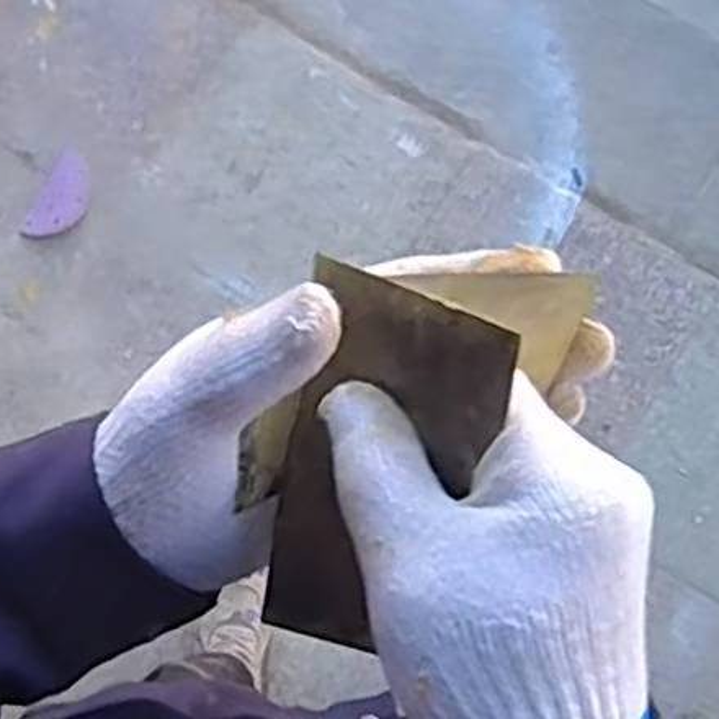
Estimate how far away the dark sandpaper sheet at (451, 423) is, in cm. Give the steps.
Endpoints: (416, 291), (339, 645)
True size ≈ 11.8 cm
Apparent size = √((416 - 339)² + (645 - 291)²) = 362 px
Focal length ≈ 1040 px
Depth = focal length · true size / apparent size = 1040 · 11.8 / 362 = 33.9 cm
